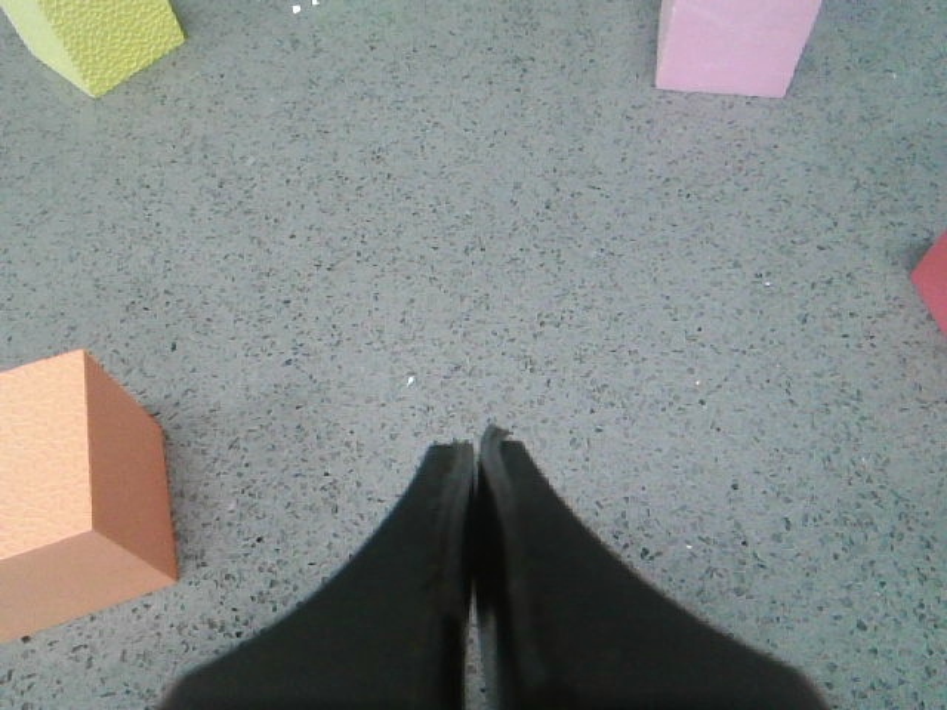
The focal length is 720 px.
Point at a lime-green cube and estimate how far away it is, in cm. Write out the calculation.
Location: (91, 37)
Endpoints: (27, 48), (175, 48)
Span in pixels = 175 - 27 = 148 px
Physical span ≈ 7.8 cm
Depth = focal length · physical span / span in pixels = 720 · 7.8 / 148 = 37.9 cm
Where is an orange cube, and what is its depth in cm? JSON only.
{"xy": [79, 475], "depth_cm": 20.4}
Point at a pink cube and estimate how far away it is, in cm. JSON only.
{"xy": [736, 43], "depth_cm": 33.8}
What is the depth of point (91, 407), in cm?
21.9
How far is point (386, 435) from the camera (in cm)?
27.2
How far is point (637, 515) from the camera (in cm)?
25.1
